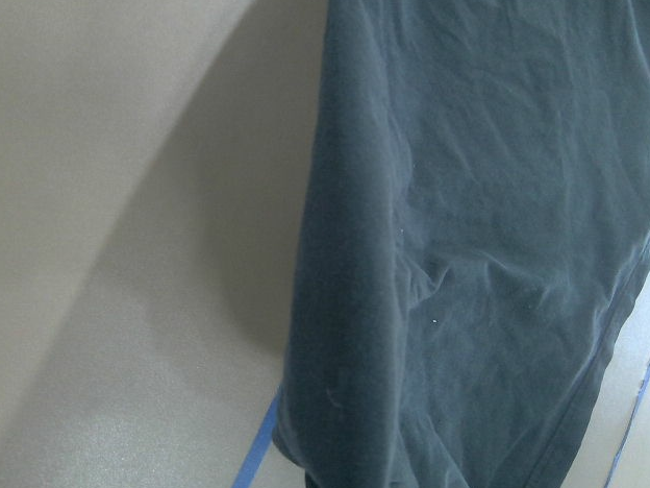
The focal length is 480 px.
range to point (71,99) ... 189mm
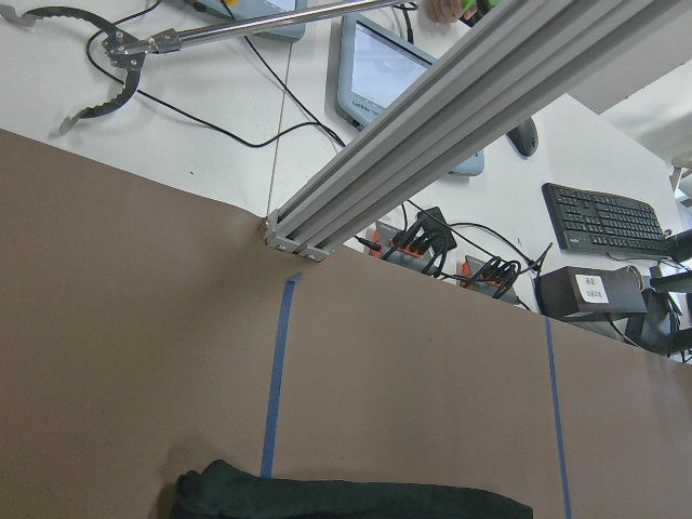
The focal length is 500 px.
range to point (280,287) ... 484mm
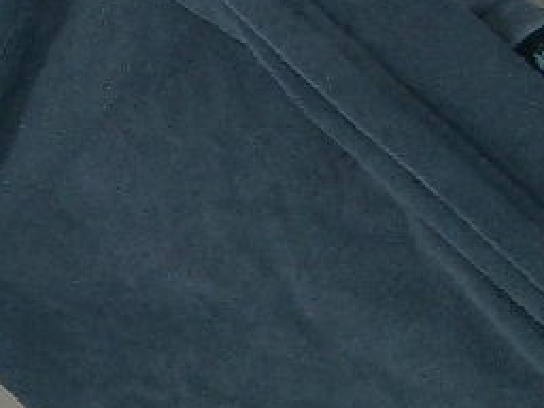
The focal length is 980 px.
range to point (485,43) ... 349mm
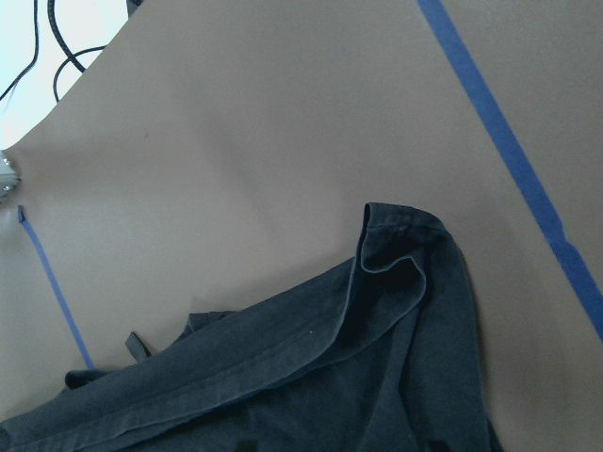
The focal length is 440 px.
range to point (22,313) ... 479mm
